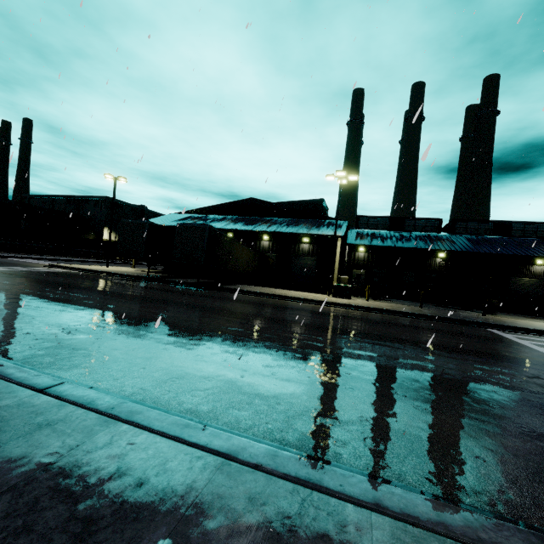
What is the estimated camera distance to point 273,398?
429cm

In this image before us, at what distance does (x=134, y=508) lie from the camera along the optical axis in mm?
1901

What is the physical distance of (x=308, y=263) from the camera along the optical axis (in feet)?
106

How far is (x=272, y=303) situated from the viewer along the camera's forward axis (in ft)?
51.6

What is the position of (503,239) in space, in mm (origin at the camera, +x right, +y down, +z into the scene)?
(26066, -3683, 30609)

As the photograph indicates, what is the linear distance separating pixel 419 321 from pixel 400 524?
47.5 ft

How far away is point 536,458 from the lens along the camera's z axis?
3.42 m

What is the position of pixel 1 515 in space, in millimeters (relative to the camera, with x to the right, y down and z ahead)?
(-1751, 1575, 1759)

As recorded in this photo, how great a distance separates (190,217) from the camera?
35.3 metres

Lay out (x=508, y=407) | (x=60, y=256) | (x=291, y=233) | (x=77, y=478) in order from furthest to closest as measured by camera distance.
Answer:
(x=60, y=256) → (x=291, y=233) → (x=508, y=407) → (x=77, y=478)

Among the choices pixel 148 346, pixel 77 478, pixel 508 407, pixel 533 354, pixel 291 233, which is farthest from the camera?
pixel 291 233

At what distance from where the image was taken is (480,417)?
4359 millimetres

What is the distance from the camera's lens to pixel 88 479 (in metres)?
2.10

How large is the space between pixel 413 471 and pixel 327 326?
25.1 ft

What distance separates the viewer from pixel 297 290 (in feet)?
106

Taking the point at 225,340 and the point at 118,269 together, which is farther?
the point at 118,269

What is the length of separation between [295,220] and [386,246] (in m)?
10.4

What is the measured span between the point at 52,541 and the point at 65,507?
0.24 metres

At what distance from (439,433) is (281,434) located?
2249 millimetres

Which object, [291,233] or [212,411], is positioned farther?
[291,233]

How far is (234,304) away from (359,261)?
85.6 ft

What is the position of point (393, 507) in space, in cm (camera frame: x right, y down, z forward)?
(94, 182, 211)

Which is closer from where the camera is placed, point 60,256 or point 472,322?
point 472,322
